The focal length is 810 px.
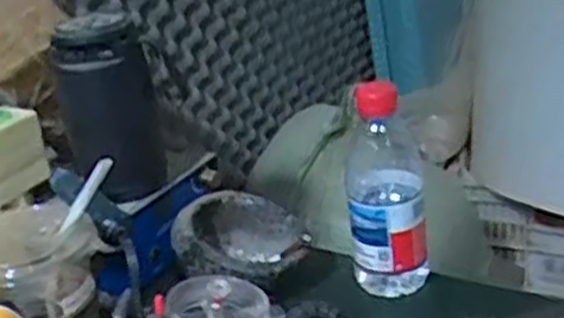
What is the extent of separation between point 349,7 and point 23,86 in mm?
952

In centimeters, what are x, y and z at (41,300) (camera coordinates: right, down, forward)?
(-19.0, 11.2, 65.2)

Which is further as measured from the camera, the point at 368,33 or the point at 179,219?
the point at 368,33

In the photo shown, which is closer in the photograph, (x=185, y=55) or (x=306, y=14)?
(x=185, y=55)

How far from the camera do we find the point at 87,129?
26.86 inches

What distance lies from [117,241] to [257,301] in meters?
0.117

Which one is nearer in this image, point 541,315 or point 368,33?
point 541,315

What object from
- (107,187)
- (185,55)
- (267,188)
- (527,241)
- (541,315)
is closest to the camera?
(541,315)

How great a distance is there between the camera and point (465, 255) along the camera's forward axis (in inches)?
56.83

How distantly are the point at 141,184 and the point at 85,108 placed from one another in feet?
0.268

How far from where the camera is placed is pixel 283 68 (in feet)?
4.316

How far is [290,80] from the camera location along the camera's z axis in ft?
4.378

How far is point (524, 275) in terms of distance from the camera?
4.667 feet

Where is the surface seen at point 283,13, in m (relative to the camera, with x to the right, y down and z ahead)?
(0.003, -0.232, 1.293)

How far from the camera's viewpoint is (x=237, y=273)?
65.8cm

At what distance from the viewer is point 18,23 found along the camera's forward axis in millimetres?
726

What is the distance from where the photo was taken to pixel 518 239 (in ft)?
4.490

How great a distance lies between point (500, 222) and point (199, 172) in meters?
0.749

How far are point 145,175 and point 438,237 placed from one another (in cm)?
81.1

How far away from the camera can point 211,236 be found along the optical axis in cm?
75.0

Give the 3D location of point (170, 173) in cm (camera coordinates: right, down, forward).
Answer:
(-10.2, 1.3, 75.2)

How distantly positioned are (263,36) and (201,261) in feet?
2.093

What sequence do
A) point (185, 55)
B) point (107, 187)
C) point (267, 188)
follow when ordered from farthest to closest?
point (267, 188), point (185, 55), point (107, 187)
